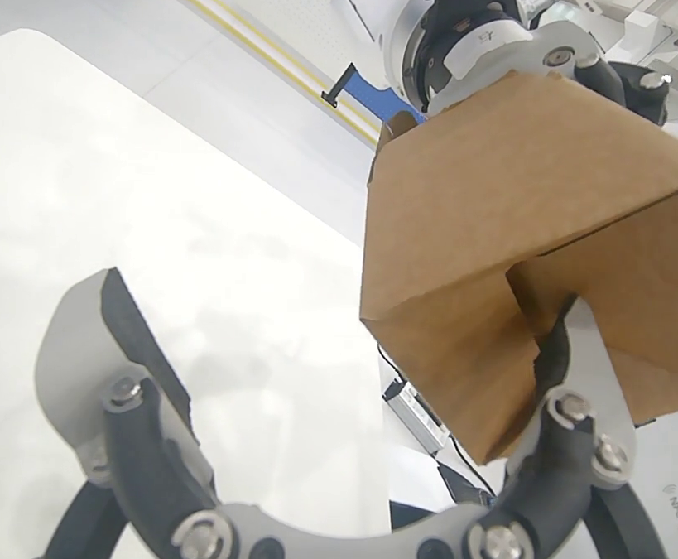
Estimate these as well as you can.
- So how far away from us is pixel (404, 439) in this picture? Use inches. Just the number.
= 53.6
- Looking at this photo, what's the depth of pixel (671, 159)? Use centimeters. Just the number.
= 7.3
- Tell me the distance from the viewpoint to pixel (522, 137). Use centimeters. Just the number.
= 11.0
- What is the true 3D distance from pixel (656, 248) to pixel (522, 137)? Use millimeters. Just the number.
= 46
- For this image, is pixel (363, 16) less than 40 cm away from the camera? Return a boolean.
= true
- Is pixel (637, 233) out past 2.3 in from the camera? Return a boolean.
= true
